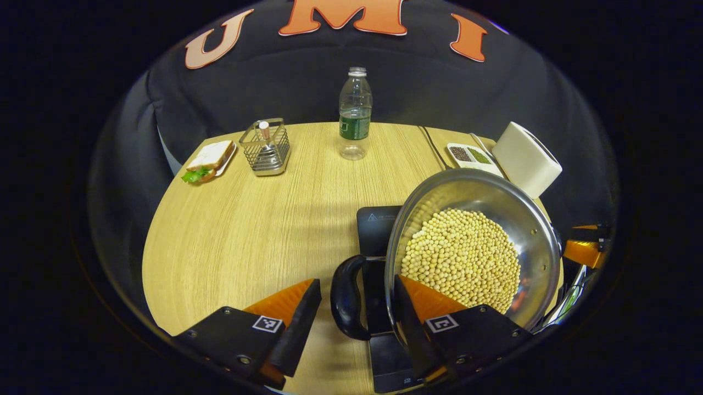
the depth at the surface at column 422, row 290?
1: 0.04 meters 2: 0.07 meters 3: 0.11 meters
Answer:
3
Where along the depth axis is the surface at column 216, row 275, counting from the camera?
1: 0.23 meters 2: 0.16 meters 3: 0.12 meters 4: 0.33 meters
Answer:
2
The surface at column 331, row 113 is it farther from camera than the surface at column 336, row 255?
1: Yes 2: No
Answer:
1
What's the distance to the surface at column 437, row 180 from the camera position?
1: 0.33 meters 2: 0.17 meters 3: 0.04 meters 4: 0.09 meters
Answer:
2
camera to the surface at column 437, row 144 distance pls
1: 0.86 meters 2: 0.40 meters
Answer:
2
